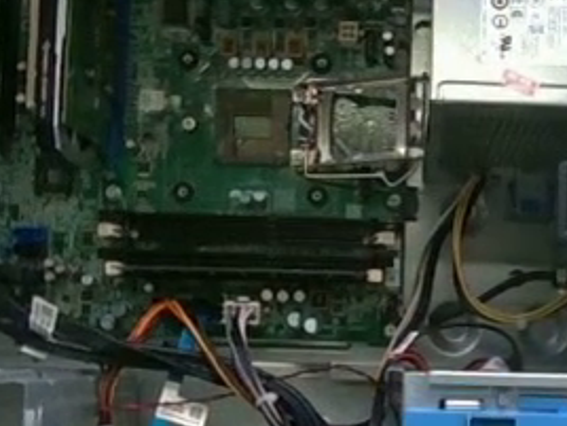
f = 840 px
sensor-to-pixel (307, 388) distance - 0.463 meters
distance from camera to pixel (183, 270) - 0.468 meters
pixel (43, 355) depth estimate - 0.426 meters
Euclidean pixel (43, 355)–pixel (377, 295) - 0.173 meters
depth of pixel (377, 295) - 0.460 meters
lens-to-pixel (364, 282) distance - 0.454 meters
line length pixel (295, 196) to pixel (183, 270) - 0.073 meters
